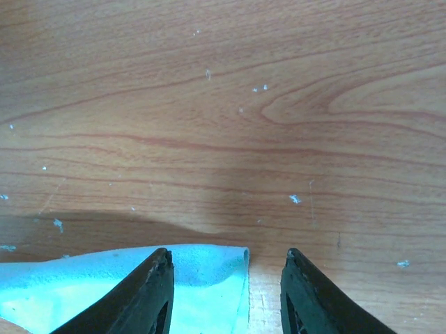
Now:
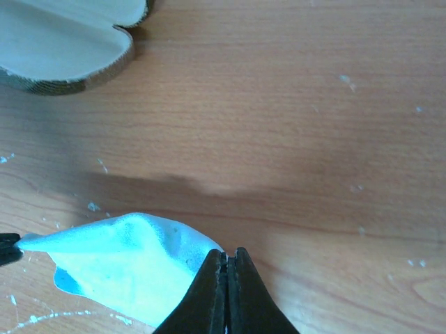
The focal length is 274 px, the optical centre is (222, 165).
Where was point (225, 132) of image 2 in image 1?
[68, 15]
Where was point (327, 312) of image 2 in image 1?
[194, 165]
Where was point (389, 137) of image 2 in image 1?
out of view
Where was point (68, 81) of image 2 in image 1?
out of view
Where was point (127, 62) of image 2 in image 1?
out of view
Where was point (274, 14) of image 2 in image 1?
out of view
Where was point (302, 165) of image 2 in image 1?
[143, 26]
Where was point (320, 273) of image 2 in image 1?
[180, 128]
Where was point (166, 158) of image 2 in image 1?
[17, 60]
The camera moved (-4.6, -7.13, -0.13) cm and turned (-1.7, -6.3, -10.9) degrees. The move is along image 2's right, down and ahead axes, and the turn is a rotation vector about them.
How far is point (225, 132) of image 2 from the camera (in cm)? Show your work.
In image 1: (68, 15)
Lens distortion: small
With the camera's turn undone = (68, 15) rotated by (1.7, 6.3, 10.9) degrees = (133, -11)
Disparity in y = -11 - 132 = -143 px
Pixels from centre = -11 - 165 = -176 px
Depth = (focal length · move down - pixels from centre · move ahead) / disparity = (274 · (-7.13) - (-176) · (-0.13)) / (-143) = (-1953.62 - 22.88) / (-143) = -1976.5 / (-143) = 13.8 cm
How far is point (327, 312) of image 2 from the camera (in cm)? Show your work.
In image 1: (194, 165)
Lens distortion: small
With the camera's turn undone = (194, 165) rotated by (1.7, 6.3, 10.9) degrees = (225, 155)
Disparity in y = 155 - 312 = -157 px
Pixels from centre = 155 - 165 = -10 px
Depth = (focal length · move down - pixels from centre · move ahead) / disparity = (274 · (-7.13) - (-10) · (-0.13)) / (-157) = (-1953.62 - 1.3) / (-157) = -1954.92 / (-157) = 12.5 cm
